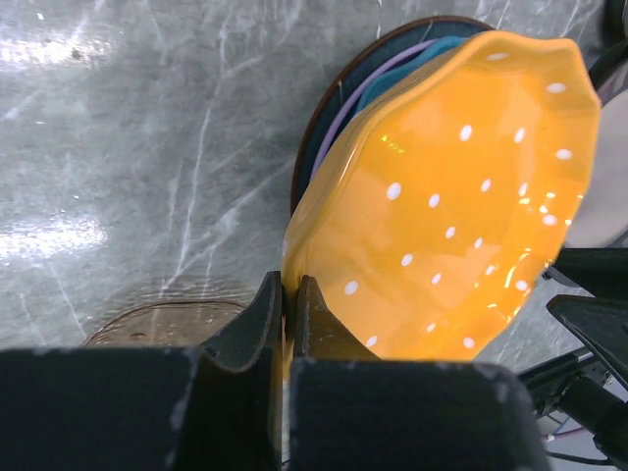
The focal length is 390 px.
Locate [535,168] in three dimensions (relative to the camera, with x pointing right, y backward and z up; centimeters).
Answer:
(12.1, -20.8, 3.8)

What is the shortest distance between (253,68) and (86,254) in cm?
15.8

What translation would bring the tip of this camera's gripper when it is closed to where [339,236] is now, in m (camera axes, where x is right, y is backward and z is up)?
(0.016, -0.004, 0.018)

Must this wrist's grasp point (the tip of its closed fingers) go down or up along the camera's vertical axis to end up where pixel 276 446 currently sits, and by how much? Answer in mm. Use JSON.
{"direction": "down", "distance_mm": 24}

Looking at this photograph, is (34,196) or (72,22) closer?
(72,22)

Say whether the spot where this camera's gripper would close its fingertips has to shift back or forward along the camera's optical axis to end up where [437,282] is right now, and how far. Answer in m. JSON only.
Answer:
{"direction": "forward", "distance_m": 0.057}

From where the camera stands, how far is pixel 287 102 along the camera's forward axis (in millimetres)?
258

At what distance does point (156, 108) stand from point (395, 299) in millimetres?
177

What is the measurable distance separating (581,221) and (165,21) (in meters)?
0.389

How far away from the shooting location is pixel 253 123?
0.254m

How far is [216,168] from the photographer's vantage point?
25.5cm

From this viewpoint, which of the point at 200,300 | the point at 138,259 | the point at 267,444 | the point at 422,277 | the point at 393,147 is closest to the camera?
the point at 267,444

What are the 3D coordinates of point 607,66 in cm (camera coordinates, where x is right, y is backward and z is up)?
(23.7, -30.5, 13.8)

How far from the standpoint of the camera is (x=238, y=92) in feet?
0.798

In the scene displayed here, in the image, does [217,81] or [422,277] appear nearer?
[422,277]

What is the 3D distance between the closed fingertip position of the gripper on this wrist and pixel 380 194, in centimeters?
4.9

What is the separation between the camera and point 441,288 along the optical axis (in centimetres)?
21.2

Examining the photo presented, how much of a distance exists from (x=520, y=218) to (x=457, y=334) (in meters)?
0.080

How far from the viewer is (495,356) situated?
473 mm

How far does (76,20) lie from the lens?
0.650ft

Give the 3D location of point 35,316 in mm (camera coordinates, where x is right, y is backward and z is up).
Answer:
(-176, -241, -50)

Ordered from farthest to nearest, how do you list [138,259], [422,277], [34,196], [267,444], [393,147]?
[138,259]
[34,196]
[422,277]
[393,147]
[267,444]

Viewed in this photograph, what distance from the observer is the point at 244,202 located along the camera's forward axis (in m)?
0.271

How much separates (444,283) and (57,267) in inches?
9.15

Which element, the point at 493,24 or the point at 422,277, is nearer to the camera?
the point at 422,277

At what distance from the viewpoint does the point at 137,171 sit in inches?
9.29

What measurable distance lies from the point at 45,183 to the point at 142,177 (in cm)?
5.2
